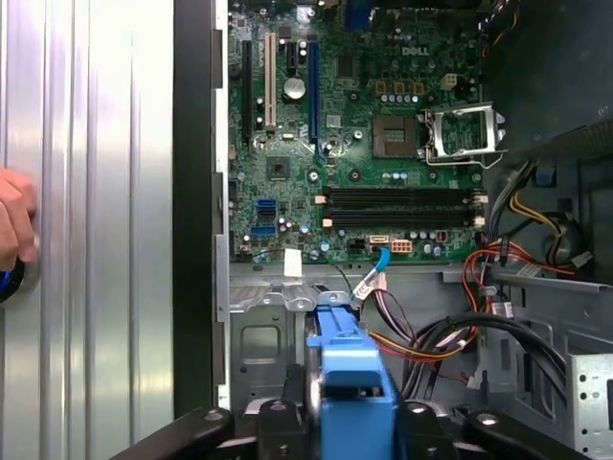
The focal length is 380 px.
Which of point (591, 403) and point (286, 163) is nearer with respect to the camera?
point (591, 403)

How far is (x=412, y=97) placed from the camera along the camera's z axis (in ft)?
1.203

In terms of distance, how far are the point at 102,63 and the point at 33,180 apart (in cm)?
13.0

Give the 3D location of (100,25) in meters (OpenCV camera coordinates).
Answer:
(-0.200, -0.203, 0.363)

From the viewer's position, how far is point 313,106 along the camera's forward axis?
1.182 feet

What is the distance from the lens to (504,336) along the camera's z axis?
323mm

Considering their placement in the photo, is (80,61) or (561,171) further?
(561,171)

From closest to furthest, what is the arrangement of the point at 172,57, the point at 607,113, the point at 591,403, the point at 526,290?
1. the point at 172,57
2. the point at 591,403
3. the point at 607,113
4. the point at 526,290

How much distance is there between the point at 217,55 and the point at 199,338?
0.148m

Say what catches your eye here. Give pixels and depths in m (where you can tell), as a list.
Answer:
- board (354,144): 0.364 m
- cables (485,320)

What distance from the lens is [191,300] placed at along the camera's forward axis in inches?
7.49

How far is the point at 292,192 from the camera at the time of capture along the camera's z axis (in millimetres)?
357

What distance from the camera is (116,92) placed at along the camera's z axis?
0.363m

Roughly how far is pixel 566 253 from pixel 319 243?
24.8 centimetres

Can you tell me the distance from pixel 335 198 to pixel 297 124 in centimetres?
8.1

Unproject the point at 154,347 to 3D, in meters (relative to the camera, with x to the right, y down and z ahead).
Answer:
(-0.145, 0.107, 0.359)

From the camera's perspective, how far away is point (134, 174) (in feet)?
1.192

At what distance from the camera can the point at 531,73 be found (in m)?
0.309
